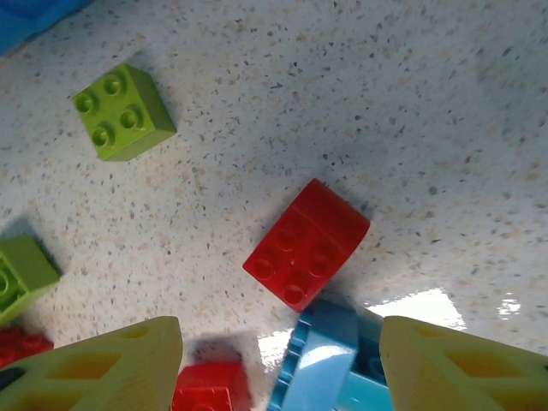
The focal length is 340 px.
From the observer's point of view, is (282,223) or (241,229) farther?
(241,229)

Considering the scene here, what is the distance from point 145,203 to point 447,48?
0.152 meters

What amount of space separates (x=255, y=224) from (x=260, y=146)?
36mm

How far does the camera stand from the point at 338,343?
0.125 meters

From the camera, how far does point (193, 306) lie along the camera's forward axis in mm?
171

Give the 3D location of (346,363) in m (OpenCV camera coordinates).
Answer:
(0.026, 0.058, 0.124)

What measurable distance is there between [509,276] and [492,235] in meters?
0.019

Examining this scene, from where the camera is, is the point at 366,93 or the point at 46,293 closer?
the point at 366,93

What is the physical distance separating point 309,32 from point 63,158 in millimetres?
140

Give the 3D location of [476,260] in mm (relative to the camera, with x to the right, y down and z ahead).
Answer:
(84, 22, 139)

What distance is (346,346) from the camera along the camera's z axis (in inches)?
4.88

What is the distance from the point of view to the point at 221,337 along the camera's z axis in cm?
17.0

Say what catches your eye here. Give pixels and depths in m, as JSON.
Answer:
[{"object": "light blue brick", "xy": [321, 364], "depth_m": 0.127}, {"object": "red brick", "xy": [307, 244], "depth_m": 0.136}]

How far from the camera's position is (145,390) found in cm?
7.0

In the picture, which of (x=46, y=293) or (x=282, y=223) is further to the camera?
(x=46, y=293)

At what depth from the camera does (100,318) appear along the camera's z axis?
184 millimetres

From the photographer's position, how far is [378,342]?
152 millimetres

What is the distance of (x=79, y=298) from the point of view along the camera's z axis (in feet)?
0.609
